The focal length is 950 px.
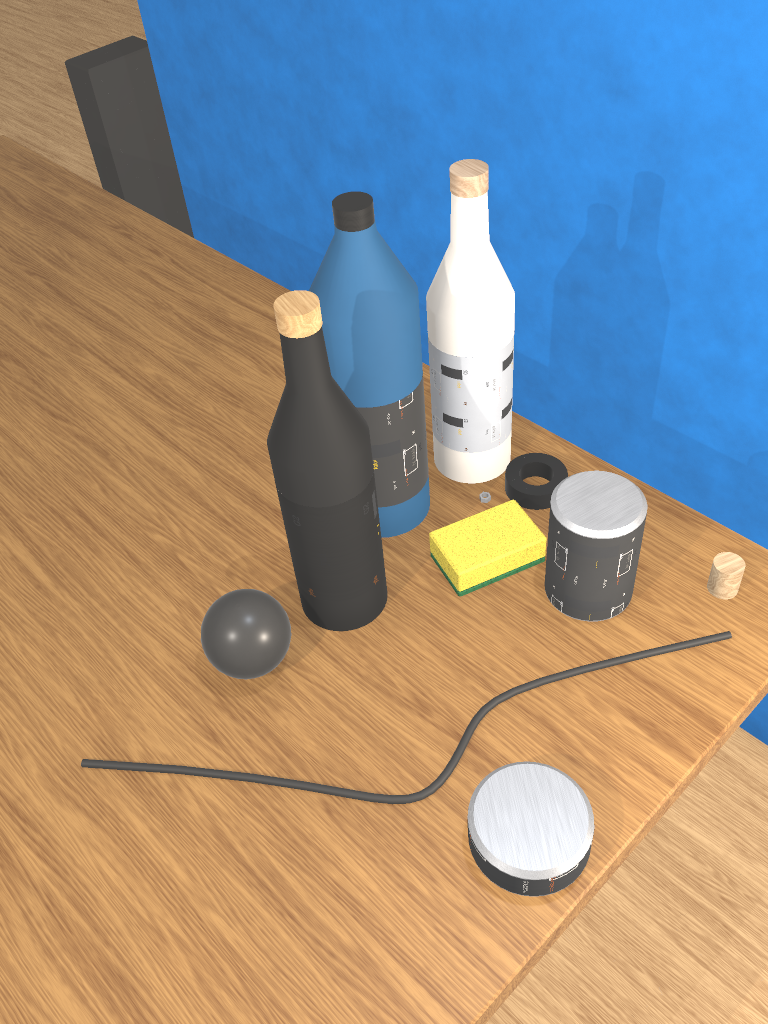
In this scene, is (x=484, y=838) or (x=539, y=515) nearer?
(x=484, y=838)

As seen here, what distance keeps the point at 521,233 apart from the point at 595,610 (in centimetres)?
68.1

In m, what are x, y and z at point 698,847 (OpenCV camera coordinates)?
(0.463, 0.493, 1.398)

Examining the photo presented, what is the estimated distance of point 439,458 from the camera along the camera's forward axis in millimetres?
922

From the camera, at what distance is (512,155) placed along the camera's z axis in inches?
48.01

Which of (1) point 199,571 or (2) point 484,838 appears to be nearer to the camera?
(2) point 484,838

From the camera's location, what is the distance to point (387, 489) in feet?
2.739

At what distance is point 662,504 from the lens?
0.882 metres

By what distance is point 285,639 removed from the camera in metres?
0.753

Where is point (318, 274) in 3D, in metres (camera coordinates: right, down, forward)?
(-0.050, -0.181, 0.726)

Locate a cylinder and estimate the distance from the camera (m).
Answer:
(726,575), 0.779 m

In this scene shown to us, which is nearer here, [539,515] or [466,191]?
[466,191]

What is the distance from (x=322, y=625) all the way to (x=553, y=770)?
238 mm

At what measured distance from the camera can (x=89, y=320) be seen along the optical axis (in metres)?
1.170

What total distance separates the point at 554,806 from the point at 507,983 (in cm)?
11.4

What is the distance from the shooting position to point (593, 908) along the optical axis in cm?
134.8

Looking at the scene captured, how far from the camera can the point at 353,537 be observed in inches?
28.76

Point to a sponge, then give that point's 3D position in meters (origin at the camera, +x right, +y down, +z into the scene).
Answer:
(487, 547), at (0.089, 0.031, 0.819)

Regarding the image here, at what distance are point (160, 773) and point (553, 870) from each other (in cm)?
30.2
